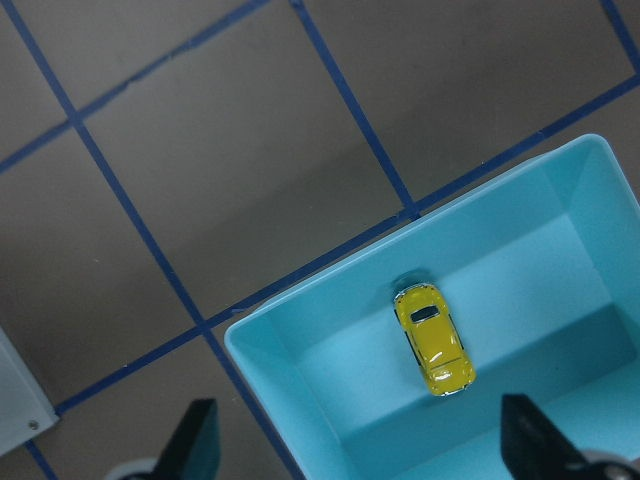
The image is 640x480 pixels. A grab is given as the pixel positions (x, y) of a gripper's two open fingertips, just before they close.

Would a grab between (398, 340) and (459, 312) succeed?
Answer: Yes

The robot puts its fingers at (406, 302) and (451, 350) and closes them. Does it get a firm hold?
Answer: No

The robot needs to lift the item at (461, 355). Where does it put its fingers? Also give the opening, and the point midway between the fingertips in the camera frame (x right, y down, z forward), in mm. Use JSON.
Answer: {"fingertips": [[401, 350], [464, 323]], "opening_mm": 65, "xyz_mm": [101, 96, 441]}

